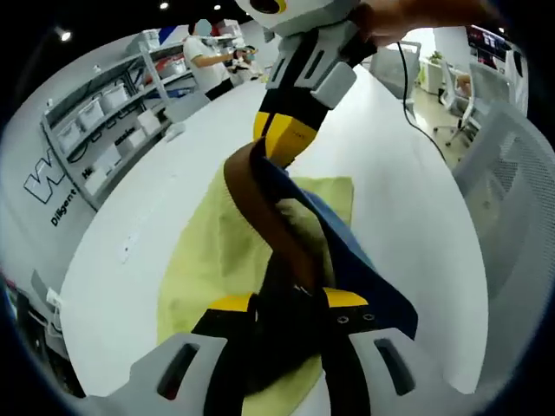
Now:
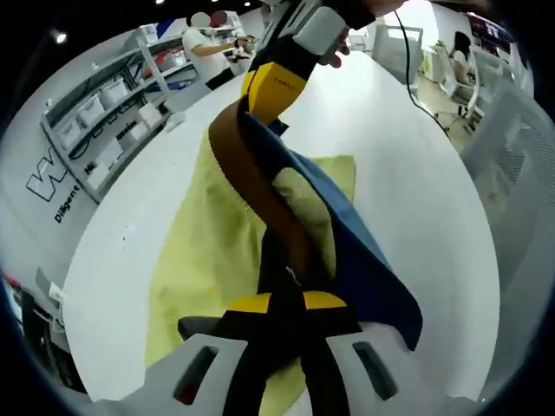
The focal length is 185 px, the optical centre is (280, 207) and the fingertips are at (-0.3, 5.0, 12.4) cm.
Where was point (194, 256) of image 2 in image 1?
[204, 272]
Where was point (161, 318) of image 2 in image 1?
[172, 329]
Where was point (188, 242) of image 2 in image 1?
[198, 258]
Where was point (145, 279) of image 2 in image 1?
[152, 290]
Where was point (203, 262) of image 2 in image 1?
[213, 277]
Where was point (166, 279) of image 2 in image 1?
[176, 292]
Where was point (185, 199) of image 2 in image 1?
[193, 217]
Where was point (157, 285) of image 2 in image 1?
[167, 297]
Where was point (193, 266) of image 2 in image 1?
[204, 280]
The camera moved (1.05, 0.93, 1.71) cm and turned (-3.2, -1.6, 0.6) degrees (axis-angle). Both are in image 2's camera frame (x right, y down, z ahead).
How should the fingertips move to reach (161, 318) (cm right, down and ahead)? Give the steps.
Same point in image 1: (172, 329)
Lens distortion: too large to triangulate
Depth ≈ 14.6 cm
Right of the camera ≈ -13.4 cm
Down from the camera ≈ 12.4 cm
From the fingertips = (right, down, depth) − fingertips = (-13.4, 12.4, 14.6) − (-0.3, 5.0, 12.4) = (-13.1, 7.4, 2.2) cm
Would closing now pinch that exact spot? no
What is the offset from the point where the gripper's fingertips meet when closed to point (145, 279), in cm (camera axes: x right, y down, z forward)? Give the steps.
Same point in image 1: (152, 290)
Lens distortion: too large to triangulate
Depth ≈ 19.8 cm
Right of the camera ≈ -19.6 cm
Down from the camera ≈ 10.4 cm
From the fingertips = (right, down, depth) − fingertips = (-19.6, 10.4, 19.8) − (-0.3, 5.0, 12.4) = (-19.3, 5.4, 7.4) cm
Would closing now pinch that exact spot? no
